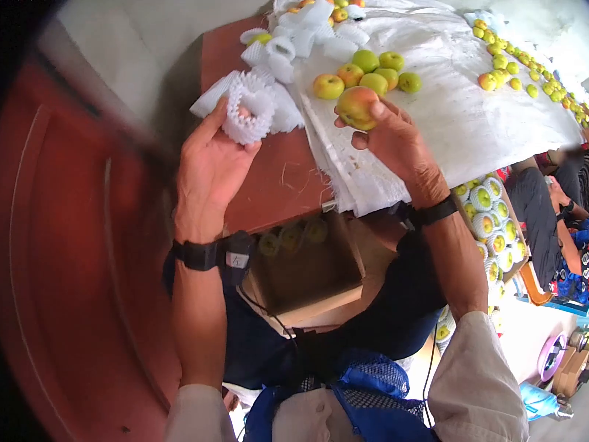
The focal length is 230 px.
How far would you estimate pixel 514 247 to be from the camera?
49.0cm

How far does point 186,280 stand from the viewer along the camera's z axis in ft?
0.843

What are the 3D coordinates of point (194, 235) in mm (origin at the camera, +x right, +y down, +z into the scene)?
(-118, 16, 247)

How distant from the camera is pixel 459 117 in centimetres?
43.5

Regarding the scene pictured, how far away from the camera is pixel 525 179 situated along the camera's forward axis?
42.3 centimetres

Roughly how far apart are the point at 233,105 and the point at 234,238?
14.7 cm

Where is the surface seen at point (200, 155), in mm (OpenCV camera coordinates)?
(-105, -71, 227)

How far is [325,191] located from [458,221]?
0.240 metres

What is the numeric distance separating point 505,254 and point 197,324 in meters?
0.854

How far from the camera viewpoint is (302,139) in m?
0.435

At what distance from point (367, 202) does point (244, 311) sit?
36.3 centimetres

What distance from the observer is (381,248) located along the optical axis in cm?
70.4

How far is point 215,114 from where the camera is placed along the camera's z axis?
217 millimetres

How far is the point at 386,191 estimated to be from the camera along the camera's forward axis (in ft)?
1.272

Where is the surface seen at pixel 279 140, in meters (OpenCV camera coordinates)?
(-0.033, -0.163, 0.440)

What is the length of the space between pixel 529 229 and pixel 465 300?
611mm

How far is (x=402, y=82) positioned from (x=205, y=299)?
0.587 metres

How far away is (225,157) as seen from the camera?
0.267 metres
